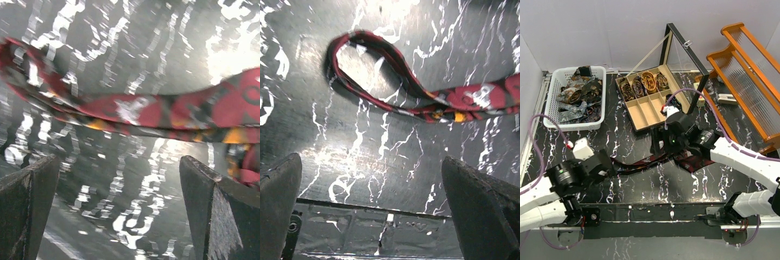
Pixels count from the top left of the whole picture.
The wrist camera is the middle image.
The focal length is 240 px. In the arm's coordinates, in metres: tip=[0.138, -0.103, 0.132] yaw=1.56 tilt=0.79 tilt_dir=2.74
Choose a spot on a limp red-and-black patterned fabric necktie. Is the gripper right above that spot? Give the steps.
Limp red-and-black patterned fabric necktie: at (474, 100)
Spot straight below the gripper: (332, 131)
Gap right in the picture ≈ 0.184 m
Gap up in the picture ≈ 0.034 m
Picture right, in the arm's axes = (cos(yaw), sin(yaw)) = (cos(1.56), sin(1.56)) = (0.011, 1.000)
Picture up, in the arm's axes = (-sin(yaw), cos(yaw)) = (-1.000, 0.011)
Move = gap right * picture right + gap up * picture up = 0.184 * (0.011, 1.000) + 0.034 * (-1.000, 0.011) = (-0.032, 0.184) m
New position = tip + move = (0.138, -0.103) + (-0.032, 0.184) = (0.106, 0.081) m
Distance to move = sqrt((-0.032)^2 + 0.184^2) = 0.187 m
Lined up (within 0.02 m)? 0.187 >= 0.02, so no
